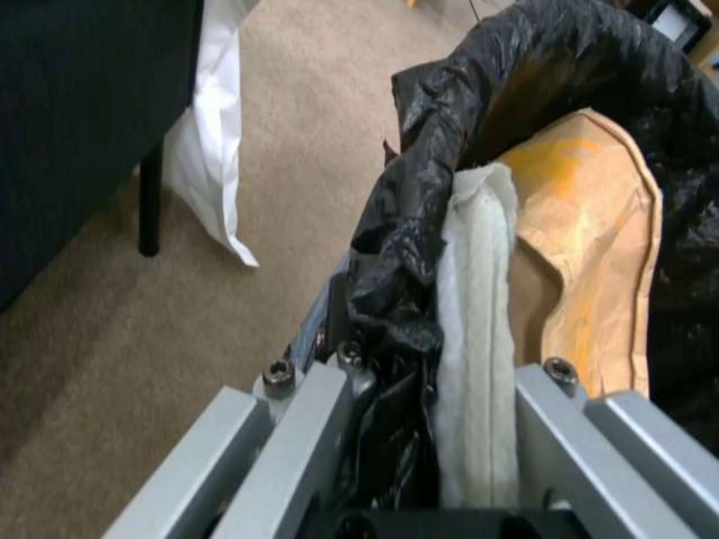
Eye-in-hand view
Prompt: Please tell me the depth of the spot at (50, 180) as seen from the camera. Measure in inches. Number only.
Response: 9.9

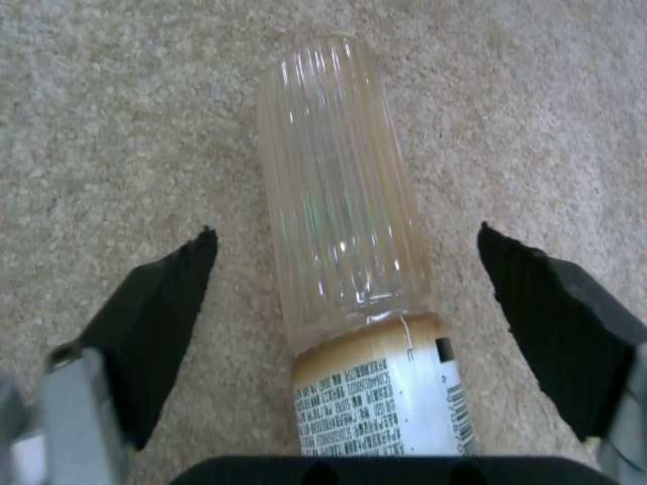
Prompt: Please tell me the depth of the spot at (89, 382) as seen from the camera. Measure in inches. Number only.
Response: 2.5

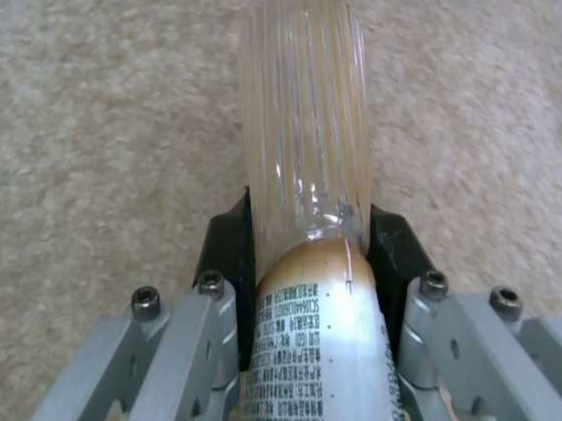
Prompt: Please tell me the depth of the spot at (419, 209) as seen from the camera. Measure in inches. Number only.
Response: 6.6

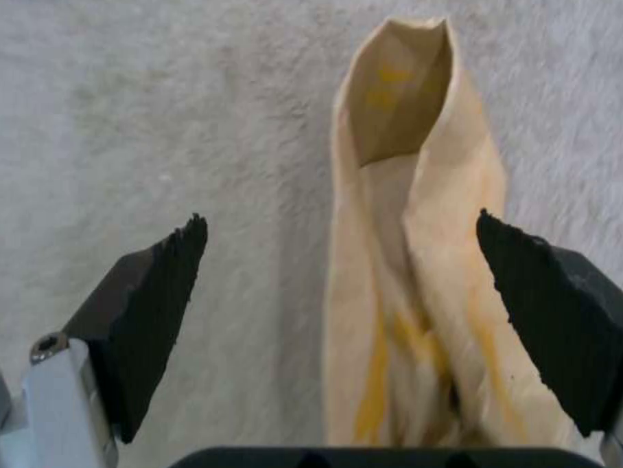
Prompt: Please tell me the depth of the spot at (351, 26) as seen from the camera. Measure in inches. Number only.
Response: 8.8

